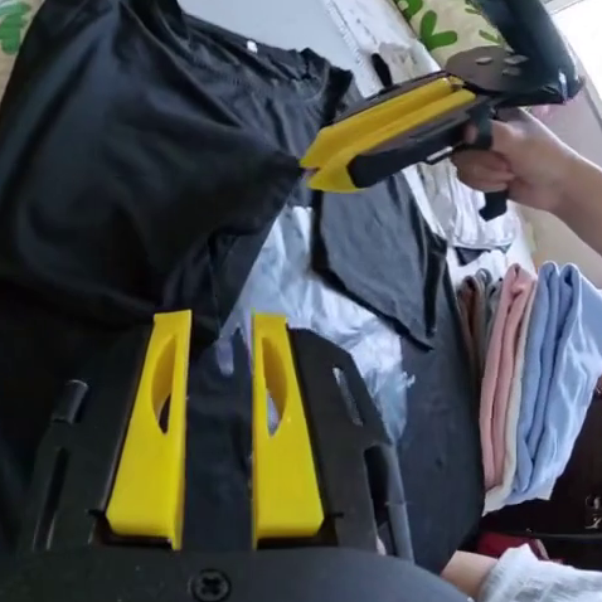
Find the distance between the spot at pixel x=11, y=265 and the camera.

13.2 cm

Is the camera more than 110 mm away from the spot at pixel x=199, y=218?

yes

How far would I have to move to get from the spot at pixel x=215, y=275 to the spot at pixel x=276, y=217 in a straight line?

7.2 cm

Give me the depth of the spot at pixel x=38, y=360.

13.8 cm

